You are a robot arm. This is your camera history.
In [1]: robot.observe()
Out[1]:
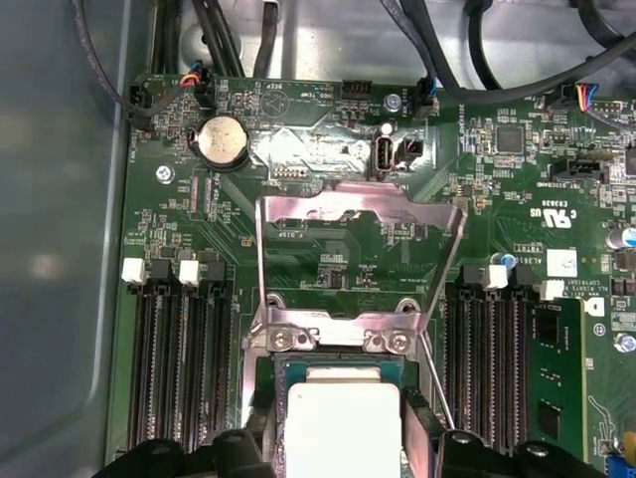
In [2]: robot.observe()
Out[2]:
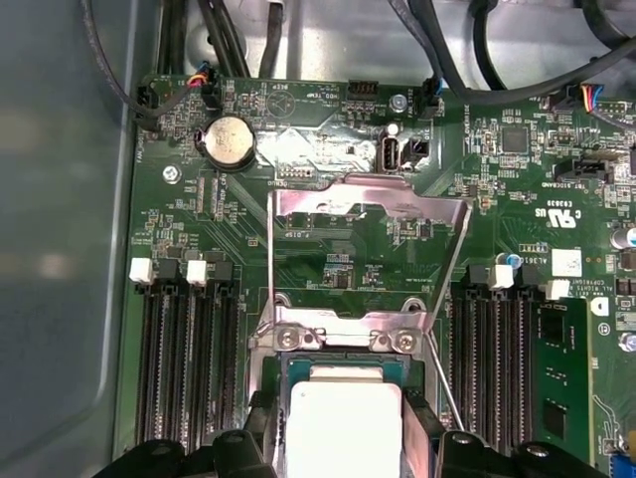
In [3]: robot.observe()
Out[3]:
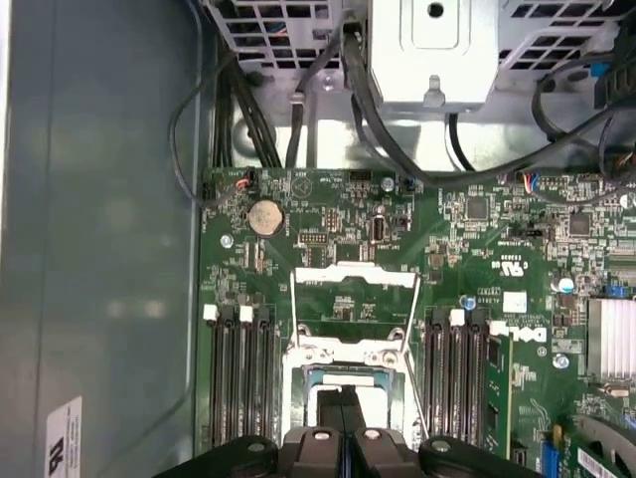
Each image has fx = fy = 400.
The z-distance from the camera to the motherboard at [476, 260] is 0.227 m.
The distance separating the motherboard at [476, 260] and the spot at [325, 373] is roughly 0.108 m.
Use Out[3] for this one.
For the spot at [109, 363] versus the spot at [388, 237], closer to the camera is the spot at [109, 363].
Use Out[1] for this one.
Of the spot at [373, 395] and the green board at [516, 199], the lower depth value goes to the spot at [373, 395].
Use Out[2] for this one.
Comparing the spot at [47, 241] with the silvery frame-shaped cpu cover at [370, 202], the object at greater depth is the silvery frame-shaped cpu cover at [370, 202].
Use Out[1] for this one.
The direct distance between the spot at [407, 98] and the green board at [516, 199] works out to 0.064 m.
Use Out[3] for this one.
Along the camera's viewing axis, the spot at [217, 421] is 0.231 m out.
